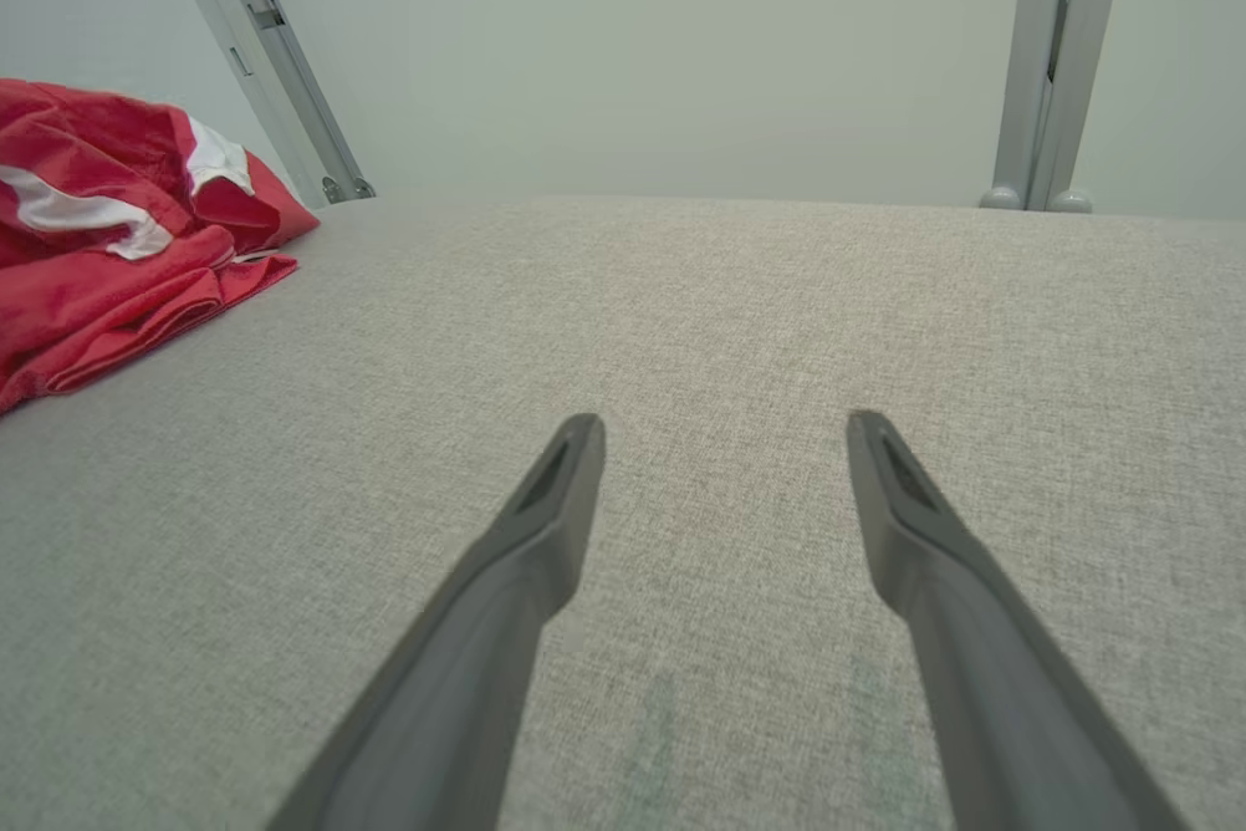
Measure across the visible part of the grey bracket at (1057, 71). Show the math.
Real size ≈ 7.6 cm
Opposite edges: (1008, 65), (1095, 76)
Apparent size = √((1095 − 1008)² + (76 − 65)²) = 88 px
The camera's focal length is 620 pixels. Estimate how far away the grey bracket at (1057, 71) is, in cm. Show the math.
Distance = focal length × real size / apparent size = 620 × 7.6 / 88 = 53.5 cm
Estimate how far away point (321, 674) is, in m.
0.167
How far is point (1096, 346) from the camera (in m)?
0.218
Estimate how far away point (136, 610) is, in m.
0.196
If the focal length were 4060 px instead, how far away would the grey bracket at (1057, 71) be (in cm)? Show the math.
Distance = focal length × real size / apparent size = 4060 × 7.6 / 88 = 350.6 cm
